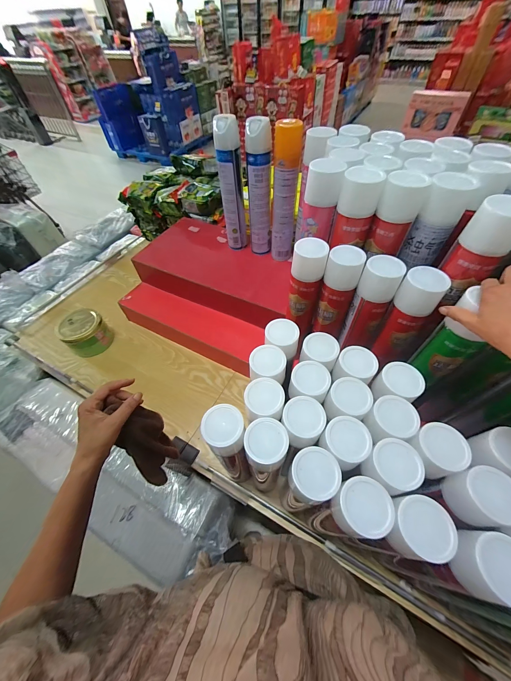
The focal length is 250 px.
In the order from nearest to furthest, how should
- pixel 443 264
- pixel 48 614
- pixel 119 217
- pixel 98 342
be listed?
pixel 48 614
pixel 443 264
pixel 98 342
pixel 119 217

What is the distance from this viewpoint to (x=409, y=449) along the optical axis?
33.3cm

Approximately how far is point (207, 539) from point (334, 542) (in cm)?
39.5

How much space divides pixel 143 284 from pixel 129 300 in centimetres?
8.0

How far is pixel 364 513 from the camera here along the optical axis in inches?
11.88

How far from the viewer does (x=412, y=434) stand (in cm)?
35.4

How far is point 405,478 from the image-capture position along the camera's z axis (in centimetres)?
32.4

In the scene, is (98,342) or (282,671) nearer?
(282,671)

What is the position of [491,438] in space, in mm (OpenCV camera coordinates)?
(326, 136, 346)

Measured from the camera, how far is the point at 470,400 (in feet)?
1.624

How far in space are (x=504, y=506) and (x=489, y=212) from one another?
1.224ft

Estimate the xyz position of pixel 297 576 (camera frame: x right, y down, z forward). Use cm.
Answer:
(6.0, 34.0, 36.1)

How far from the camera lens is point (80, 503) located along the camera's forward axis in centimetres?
35.6

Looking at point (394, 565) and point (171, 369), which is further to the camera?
point (171, 369)

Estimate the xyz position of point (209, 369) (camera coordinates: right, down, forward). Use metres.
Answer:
(-0.152, 0.098, 0.835)

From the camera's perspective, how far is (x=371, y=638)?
223 mm

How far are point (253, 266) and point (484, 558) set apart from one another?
0.821 meters

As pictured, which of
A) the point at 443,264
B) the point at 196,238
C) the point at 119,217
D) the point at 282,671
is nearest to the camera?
the point at 282,671

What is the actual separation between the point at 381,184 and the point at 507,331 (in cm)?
27.6

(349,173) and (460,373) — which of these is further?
(460,373)

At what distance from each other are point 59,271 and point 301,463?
2065mm

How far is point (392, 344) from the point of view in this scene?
50.2cm

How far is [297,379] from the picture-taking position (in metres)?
0.411
